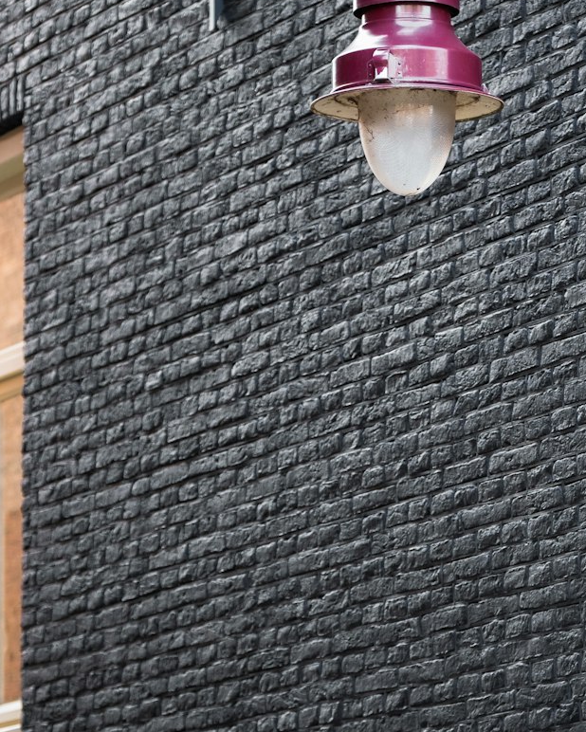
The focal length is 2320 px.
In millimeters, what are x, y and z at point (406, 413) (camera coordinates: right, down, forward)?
(351, 148, 7173)

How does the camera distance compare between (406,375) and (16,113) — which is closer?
(406,375)

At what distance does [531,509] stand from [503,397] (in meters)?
0.36

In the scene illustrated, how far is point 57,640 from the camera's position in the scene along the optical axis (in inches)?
347

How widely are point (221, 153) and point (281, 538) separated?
1.43m

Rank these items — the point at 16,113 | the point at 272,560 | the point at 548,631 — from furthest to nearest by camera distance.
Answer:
the point at 16,113, the point at 272,560, the point at 548,631

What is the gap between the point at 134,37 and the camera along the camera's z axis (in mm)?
8729

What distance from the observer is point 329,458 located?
7505 millimetres

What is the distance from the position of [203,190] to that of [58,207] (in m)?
1.00

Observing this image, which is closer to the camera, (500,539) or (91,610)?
(500,539)

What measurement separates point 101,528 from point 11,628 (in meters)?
1.05

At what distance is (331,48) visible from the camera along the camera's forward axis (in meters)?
7.71

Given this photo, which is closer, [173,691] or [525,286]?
[525,286]

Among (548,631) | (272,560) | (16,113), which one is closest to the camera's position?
(548,631)

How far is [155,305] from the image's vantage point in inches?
334

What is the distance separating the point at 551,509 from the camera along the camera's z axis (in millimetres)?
6521

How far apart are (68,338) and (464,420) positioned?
8.09ft

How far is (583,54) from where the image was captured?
663 centimetres

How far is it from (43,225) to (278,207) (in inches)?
62.0

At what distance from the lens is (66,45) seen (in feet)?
29.9

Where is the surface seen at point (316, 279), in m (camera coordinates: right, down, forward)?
(0.08, -0.29, 7.65)

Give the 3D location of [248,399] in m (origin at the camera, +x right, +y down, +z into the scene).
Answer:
(-0.15, 0.12, 7.94)

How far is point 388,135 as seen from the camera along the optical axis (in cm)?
470
